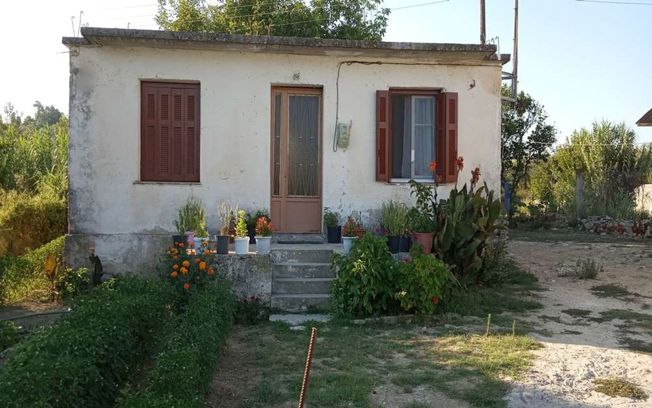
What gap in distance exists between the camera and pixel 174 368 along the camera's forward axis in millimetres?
3400

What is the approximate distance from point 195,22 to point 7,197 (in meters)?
10.5

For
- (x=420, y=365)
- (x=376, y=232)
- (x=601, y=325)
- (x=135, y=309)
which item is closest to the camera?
(x=135, y=309)

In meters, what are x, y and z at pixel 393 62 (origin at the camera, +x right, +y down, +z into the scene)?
(1.05, -2.18, 8.88)

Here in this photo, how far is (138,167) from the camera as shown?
8570 mm

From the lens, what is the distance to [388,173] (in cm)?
893

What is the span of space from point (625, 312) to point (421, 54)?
14.9 ft

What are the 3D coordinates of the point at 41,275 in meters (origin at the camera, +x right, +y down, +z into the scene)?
(-4.12, 1.04, 8.32)

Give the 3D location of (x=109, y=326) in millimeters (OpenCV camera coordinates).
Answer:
(-1475, 833, 3910)

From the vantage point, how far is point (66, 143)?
14875 mm

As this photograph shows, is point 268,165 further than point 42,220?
No

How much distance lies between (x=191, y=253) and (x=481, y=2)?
14582mm

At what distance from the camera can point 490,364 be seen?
510cm

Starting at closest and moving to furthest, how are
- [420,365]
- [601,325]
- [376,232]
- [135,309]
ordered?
1. [135,309]
2. [420,365]
3. [601,325]
4. [376,232]

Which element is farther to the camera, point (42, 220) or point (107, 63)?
point (42, 220)

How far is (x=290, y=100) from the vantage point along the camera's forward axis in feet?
29.7

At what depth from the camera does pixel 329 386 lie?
15.2ft

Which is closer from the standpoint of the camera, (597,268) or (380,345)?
(380,345)

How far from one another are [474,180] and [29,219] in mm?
8051

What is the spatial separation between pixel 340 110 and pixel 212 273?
3.55 meters

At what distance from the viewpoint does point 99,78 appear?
845cm

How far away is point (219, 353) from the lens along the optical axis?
175 inches

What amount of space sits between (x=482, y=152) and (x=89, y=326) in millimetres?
6821
